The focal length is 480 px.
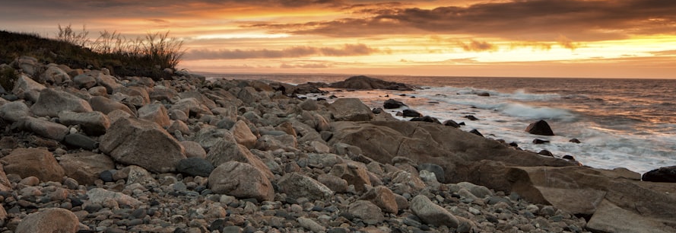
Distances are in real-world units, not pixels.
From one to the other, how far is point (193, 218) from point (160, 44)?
14513 mm

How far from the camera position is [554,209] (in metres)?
6.32

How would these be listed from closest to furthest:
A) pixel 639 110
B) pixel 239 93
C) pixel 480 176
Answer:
pixel 480 176 < pixel 239 93 < pixel 639 110

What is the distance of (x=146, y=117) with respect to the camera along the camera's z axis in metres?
6.58

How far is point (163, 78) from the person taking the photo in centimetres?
1536

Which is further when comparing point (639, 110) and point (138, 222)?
point (639, 110)

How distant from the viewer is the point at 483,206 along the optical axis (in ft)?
19.4

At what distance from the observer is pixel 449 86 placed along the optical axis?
6955 centimetres

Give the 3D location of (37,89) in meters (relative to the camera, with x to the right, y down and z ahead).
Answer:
(-4.82, -0.43, 7.74)

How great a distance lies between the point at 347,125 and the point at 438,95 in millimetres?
32724

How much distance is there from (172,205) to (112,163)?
1.32 metres

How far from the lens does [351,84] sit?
4936 centimetres

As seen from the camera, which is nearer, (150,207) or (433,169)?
(150,207)

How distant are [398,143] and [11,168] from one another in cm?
601

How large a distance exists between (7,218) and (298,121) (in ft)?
21.9

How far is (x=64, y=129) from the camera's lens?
559cm

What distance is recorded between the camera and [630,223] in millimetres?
5773

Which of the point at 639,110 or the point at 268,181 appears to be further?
the point at 639,110

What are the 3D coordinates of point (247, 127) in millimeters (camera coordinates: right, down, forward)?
(-1290, 157, 6879)

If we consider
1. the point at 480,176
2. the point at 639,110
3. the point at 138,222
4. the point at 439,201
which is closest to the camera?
the point at 138,222

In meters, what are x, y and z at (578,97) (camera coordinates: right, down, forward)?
(21.07, -1.70, 42.32)

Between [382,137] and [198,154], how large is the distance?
4195mm

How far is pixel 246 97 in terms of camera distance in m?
14.3
